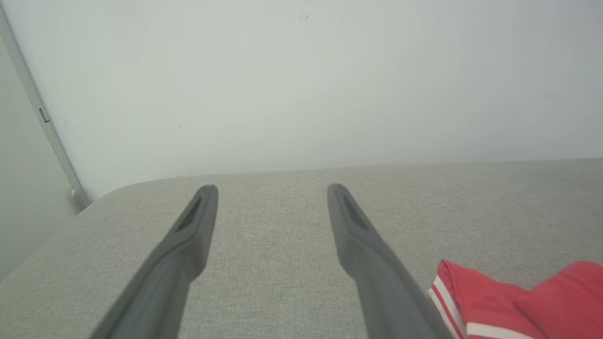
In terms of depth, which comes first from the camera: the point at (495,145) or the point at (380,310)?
The point at (380,310)
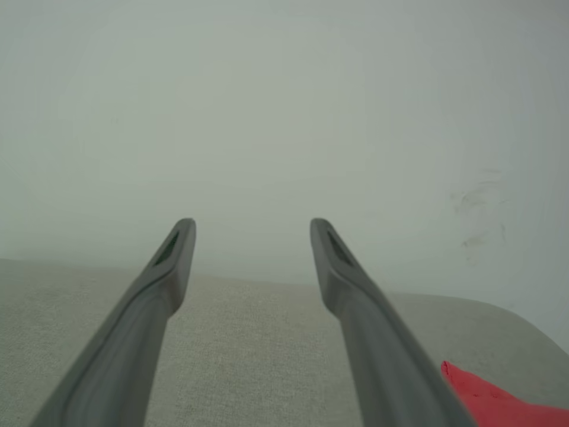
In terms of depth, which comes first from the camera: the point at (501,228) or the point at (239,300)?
The point at (239,300)
